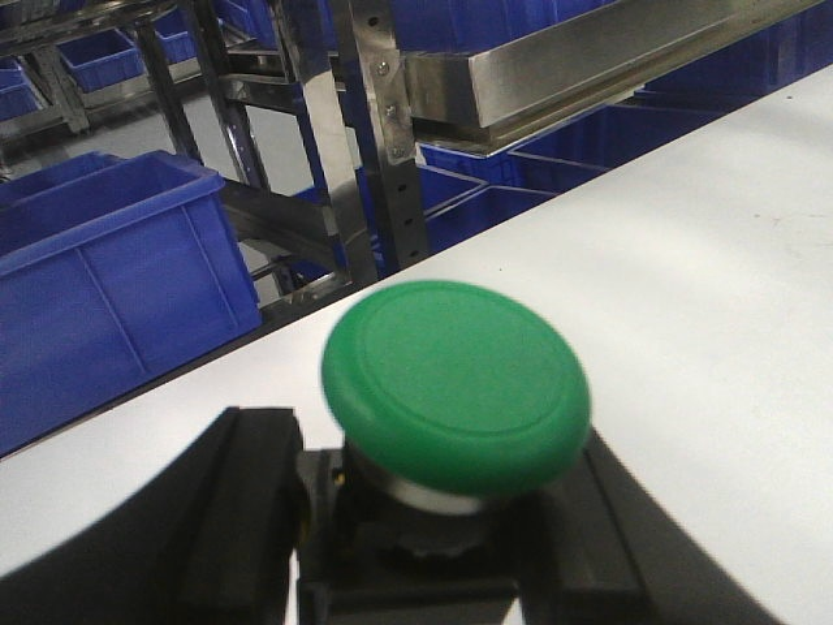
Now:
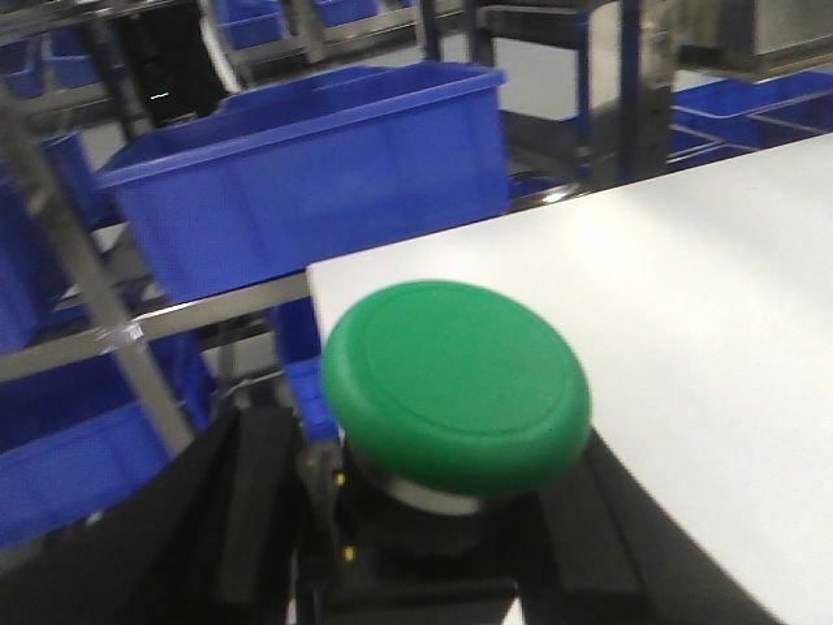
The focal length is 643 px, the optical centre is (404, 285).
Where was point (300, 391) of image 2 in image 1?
hidden
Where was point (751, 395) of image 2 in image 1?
hidden
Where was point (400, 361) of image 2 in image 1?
moved
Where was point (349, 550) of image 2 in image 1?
moved
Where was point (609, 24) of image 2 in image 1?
[329, 108]
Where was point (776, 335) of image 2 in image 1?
hidden
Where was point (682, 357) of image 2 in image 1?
hidden
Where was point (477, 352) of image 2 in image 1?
moved
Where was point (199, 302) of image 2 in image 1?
out of view
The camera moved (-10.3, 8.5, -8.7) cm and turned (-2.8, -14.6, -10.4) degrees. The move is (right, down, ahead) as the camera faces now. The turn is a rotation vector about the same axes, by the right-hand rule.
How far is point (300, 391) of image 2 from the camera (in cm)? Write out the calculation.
Same point in image 1: hidden, so can't triangulate
Depth by eye ≈ 108.6 cm
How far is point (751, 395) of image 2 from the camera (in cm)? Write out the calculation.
Same point in image 1: hidden, so can't triangulate
Depth by eye ≈ 45.1 cm
